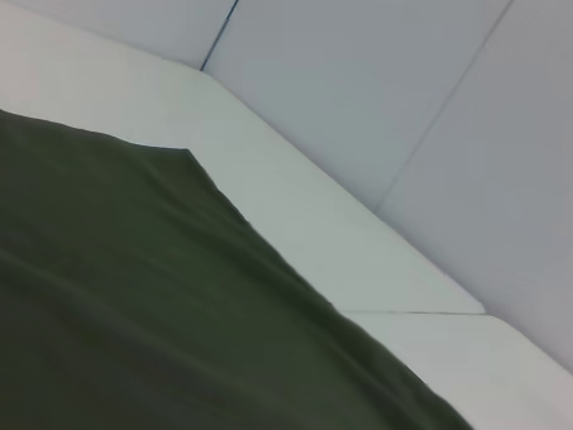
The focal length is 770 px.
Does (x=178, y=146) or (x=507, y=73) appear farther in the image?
(x=507, y=73)

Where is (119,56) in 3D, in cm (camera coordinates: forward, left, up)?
(100.5, 22.0, 21.0)

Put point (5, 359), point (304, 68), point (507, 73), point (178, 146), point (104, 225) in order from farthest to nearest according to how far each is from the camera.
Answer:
point (304, 68) > point (507, 73) > point (178, 146) > point (104, 225) > point (5, 359)

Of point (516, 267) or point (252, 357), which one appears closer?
point (252, 357)

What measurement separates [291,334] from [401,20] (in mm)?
584

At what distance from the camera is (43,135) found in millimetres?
622

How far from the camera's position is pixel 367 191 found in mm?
1027

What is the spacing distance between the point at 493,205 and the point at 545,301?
0.402 feet

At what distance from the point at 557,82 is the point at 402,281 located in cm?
28.5

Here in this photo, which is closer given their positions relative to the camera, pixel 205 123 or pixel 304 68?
pixel 205 123

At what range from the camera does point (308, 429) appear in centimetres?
45.5

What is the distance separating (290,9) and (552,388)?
63.3cm

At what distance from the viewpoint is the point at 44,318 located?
1.345 feet

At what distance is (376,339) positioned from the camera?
24.72 inches

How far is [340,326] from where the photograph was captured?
23.41 inches

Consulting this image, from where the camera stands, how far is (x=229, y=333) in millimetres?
506

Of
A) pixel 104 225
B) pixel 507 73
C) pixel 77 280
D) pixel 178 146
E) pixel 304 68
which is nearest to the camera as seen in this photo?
pixel 77 280

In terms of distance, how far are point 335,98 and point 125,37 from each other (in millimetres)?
306

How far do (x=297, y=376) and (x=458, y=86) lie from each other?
55.8cm

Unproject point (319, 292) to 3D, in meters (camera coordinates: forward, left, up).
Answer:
(0.662, -0.028, -0.067)

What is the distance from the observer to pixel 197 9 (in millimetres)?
1131

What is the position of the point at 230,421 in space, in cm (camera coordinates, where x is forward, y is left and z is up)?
(41.9, 3.0, -11.2)

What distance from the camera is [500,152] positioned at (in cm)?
91.6
